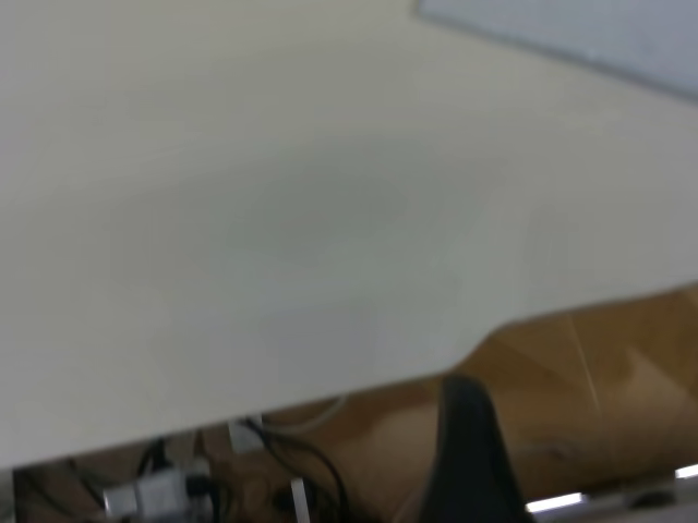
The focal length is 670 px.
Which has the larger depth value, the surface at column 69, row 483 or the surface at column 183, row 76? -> the surface at column 69, row 483
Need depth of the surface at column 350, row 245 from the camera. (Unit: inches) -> 19.1 inches
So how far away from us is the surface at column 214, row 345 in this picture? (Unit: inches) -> 18.4 inches
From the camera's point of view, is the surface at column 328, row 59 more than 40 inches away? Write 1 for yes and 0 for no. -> 0
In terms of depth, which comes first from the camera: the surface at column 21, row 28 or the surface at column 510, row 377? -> the surface at column 21, row 28
